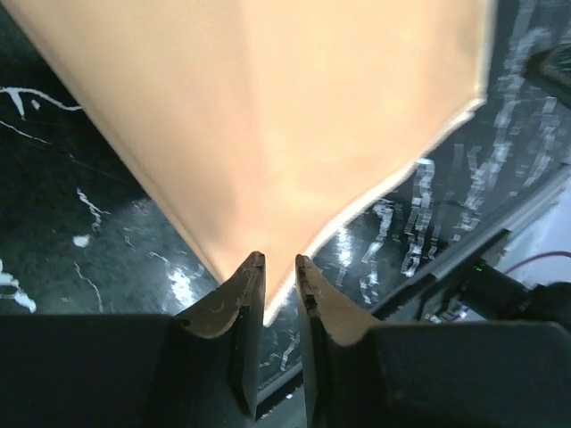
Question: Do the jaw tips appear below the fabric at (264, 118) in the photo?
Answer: Yes.

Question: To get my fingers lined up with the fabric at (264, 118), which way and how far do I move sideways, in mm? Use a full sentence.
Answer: Lining my fingers up with the fabric takes a sideways move of 9mm left.

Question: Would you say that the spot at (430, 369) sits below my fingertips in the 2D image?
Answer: Yes.

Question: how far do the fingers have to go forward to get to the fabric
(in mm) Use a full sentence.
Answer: The approach depth from the fingertips to the fabric is about 65mm.

